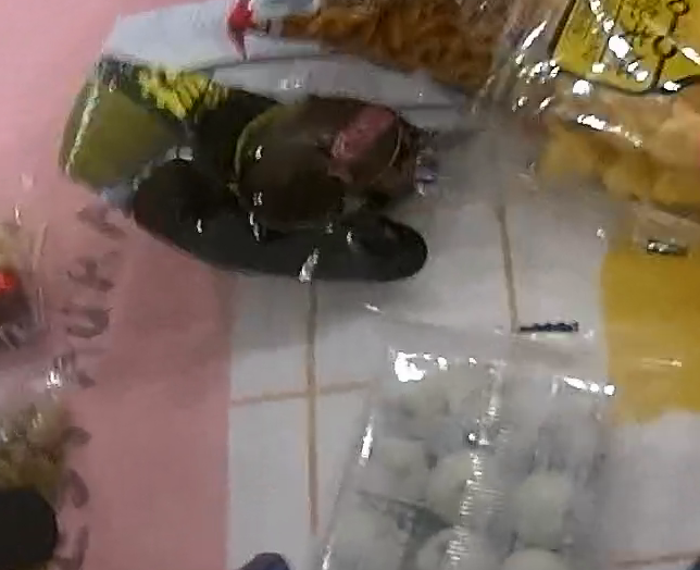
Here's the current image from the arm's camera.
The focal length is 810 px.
Is the distance from the camera to pixel (494, 482) smaller than the distance from the camera to pixel (345, 419)? Return a boolean.
true
I want to know how far pixel (345, 419) is from pixel (651, 224).
about 3.3 inches
I'm wondering how far pixel (690, 23) is from pixel (653, 375).
about 3.6 inches
At what distance from the camera does pixel (341, 515) appear?
about 6.7 inches
